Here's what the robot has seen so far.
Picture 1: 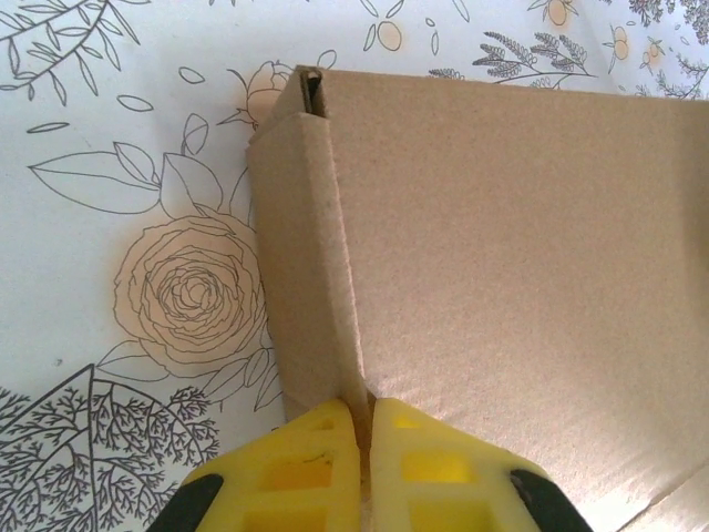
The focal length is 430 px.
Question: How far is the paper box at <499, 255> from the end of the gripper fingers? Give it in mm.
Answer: 55 mm

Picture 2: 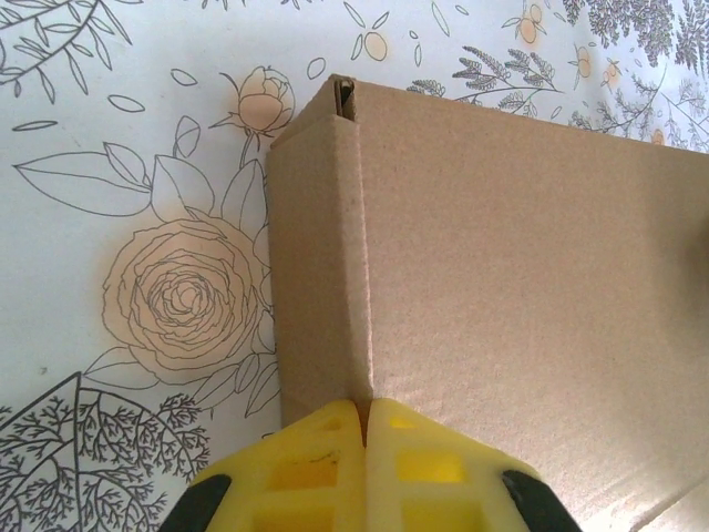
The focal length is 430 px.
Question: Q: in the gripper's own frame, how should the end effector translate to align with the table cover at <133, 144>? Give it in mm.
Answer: 55 mm to the left, 54 mm up

